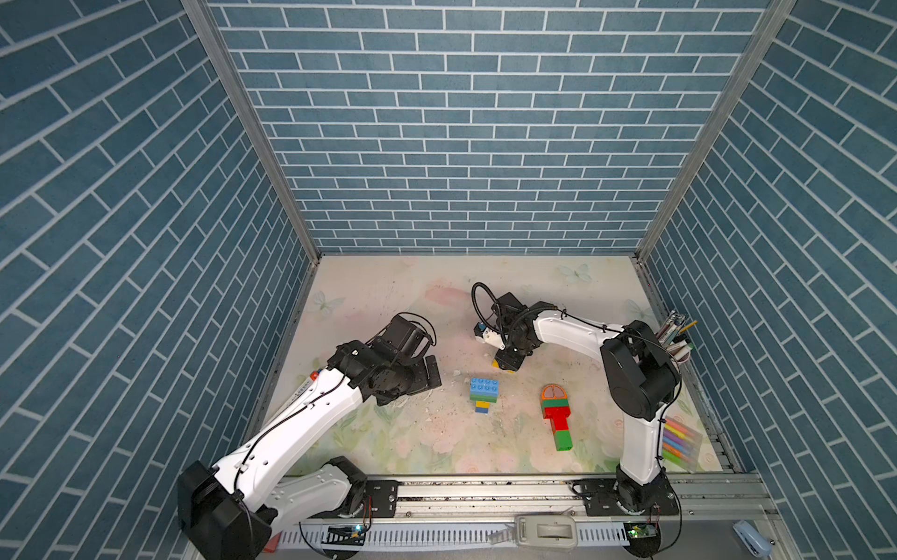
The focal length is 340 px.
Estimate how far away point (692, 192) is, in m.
1.015
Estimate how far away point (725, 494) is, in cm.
77.6
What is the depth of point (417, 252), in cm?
126.4
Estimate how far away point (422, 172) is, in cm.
102.3
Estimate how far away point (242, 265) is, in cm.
86.7
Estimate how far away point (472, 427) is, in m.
0.858
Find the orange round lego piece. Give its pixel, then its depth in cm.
(550, 391), 88.6 cm
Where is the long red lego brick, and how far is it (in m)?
(551, 412), 0.860 m
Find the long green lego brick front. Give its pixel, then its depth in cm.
(546, 404), 89.4 cm
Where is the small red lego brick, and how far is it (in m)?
(561, 422), 0.845 m
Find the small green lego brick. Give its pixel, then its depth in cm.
(563, 439), 82.1 cm
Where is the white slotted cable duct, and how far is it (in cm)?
(478, 534), 71.7 cm
